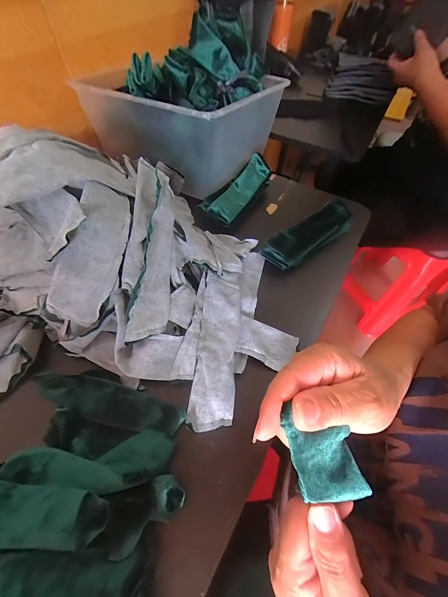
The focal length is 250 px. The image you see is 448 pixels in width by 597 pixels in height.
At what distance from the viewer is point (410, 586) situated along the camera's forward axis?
16.8 cm

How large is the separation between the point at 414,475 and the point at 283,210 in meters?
0.545

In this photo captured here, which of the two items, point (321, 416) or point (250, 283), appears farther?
point (250, 283)

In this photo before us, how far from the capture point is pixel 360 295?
1.218 meters

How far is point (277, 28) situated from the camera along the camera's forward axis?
3.946ft

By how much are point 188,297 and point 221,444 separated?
0.571ft

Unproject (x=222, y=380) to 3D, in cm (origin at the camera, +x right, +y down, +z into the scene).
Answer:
(-0.2, 9.3, 28.8)

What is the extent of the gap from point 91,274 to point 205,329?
0.144 meters

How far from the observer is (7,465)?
0.230m

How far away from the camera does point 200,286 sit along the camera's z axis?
14.08 inches

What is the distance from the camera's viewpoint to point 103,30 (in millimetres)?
623

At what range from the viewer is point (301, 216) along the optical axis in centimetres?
62.1

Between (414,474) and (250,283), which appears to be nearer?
(414,474)

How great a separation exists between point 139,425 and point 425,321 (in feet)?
1.109

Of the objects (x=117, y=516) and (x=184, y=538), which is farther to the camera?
(x=184, y=538)

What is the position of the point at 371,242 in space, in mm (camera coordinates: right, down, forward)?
(485, -183, 834)

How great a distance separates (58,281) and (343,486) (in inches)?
11.20

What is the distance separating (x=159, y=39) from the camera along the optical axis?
2.170 feet

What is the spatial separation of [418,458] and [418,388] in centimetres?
5.4

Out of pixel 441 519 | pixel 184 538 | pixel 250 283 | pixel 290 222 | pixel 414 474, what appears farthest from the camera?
pixel 290 222

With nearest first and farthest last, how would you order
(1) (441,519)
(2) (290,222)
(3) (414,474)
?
(1) (441,519), (3) (414,474), (2) (290,222)

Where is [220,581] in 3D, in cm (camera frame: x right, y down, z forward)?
(-0.4, 33.3, 30.0)

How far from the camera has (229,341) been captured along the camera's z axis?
31.4 centimetres
